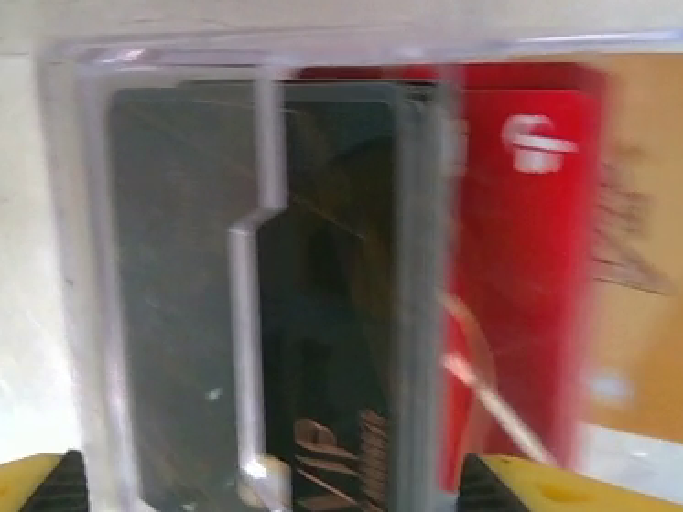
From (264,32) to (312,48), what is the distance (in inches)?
0.56

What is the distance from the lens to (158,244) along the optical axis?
0.134m

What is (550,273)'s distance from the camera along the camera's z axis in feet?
0.464

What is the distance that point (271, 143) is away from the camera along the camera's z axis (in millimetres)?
120

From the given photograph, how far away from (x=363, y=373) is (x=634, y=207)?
2.84 inches

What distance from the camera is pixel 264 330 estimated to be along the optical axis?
13.0 cm

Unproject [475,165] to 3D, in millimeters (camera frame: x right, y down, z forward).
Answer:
(25, -17, 139)

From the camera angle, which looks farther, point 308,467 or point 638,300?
point 638,300

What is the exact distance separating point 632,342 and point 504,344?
0.037m

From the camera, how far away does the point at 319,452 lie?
136mm

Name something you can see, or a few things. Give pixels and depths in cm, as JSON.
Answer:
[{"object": "black card", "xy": [315, 311], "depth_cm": 12.7}, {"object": "red card", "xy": [526, 256], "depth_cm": 14.2}]

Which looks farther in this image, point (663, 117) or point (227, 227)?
point (663, 117)

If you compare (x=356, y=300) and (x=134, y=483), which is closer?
(x=356, y=300)

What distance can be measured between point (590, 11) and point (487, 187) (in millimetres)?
127

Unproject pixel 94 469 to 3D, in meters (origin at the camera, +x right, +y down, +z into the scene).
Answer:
(-0.054, 0.046, 0.154)

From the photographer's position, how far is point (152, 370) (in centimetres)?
14.3

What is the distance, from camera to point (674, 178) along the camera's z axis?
0.508 ft

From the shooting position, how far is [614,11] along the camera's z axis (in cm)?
24.5
